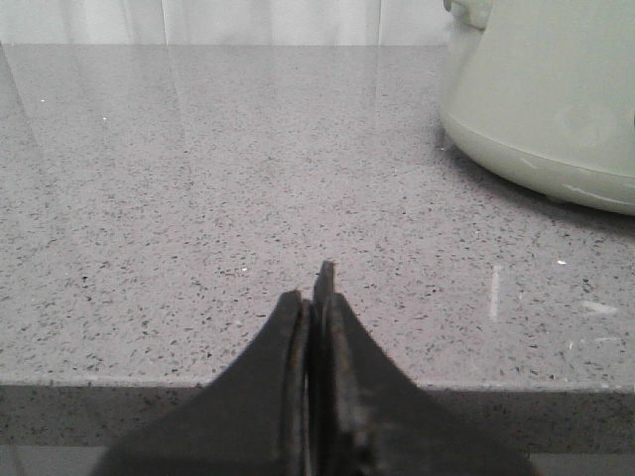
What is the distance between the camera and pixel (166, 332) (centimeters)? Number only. 20.5
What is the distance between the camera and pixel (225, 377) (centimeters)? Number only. 7.7
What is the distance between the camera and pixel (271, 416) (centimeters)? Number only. 6.4
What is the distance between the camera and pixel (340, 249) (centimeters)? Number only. 25.9
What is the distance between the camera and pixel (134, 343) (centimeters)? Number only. 20.0
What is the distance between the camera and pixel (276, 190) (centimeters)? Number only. 32.0
